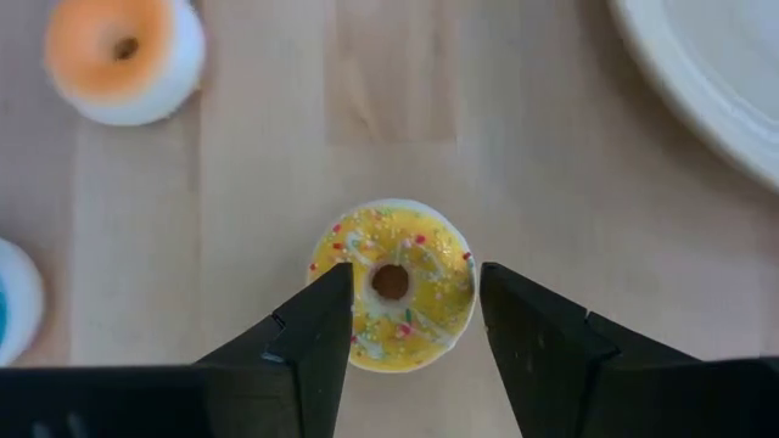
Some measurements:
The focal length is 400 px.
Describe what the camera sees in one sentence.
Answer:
A black two-finger gripper is positioned around a yellow sprinkled toy donut on a wooden surface, with an orange-topped donut, part of a white and teal item, and the edge of a white plate also in view.
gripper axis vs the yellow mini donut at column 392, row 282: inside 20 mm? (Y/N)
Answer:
Y
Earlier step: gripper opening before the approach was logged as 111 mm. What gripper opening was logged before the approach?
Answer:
The logged gripper opening was 111 mm.
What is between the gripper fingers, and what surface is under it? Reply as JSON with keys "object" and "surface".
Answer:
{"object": "yellow donut with sprinkles", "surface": "wooden tabletop"}
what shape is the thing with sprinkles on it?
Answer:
round, with a center hole
